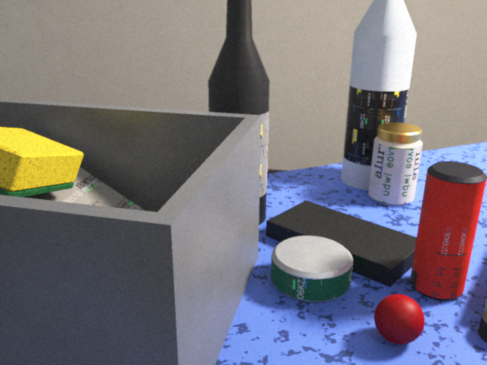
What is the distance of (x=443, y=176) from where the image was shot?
456 millimetres

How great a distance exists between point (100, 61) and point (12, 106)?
2.71m

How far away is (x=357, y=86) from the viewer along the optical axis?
2.386 feet

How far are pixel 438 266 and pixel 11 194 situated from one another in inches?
15.46

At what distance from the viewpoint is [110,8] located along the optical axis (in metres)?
2.97

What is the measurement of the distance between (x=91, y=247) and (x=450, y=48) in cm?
281.8

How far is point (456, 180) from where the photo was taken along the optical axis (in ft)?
1.47

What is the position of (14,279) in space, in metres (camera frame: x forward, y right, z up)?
(0.318, -0.148, -0.063)

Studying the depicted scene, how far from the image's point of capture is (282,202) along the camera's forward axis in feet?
2.36

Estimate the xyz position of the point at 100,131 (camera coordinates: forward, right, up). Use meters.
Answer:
(0.546, -0.159, 0.056)

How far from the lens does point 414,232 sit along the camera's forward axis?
636 mm

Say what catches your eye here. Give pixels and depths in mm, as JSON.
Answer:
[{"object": "jar", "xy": [395, 163], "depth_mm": 683}, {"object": "sponge", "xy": [35, 163], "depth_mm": 402}]

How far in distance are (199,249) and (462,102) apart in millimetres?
2819

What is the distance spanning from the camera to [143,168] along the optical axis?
0.55 meters

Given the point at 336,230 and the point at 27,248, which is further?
the point at 336,230

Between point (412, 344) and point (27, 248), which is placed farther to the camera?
point (412, 344)

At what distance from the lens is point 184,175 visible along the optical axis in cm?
54.1

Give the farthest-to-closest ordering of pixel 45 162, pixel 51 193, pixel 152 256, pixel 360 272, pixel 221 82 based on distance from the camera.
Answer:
pixel 221 82 → pixel 360 272 → pixel 51 193 → pixel 45 162 → pixel 152 256
